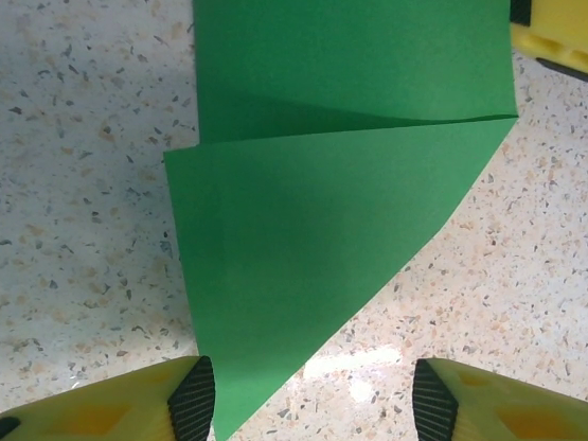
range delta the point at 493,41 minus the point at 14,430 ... 0.091 meters
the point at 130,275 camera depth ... 0.127 meters
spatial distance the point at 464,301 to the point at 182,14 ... 0.143 meters
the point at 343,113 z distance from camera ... 0.141 meters
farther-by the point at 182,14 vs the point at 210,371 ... 0.034 meters
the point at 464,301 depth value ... 0.161 meters
